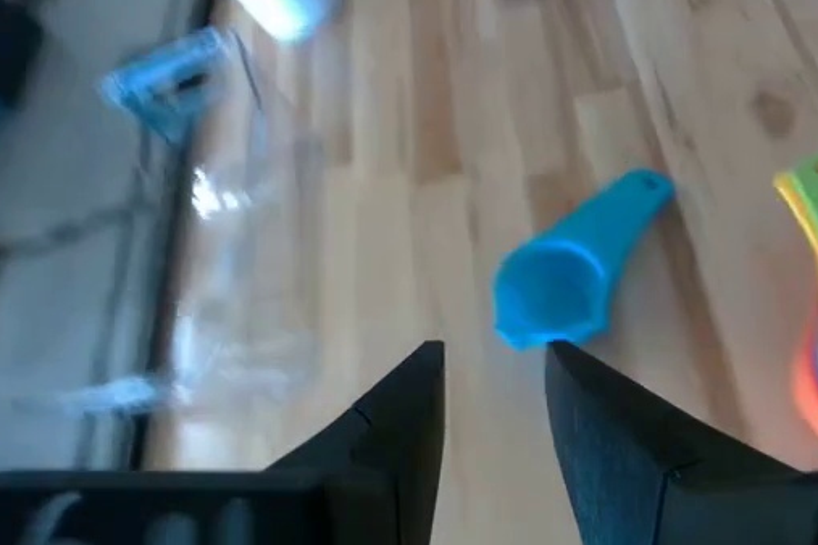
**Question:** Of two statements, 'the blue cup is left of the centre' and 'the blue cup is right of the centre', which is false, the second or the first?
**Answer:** The first.

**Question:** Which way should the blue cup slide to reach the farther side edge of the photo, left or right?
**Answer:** Left.

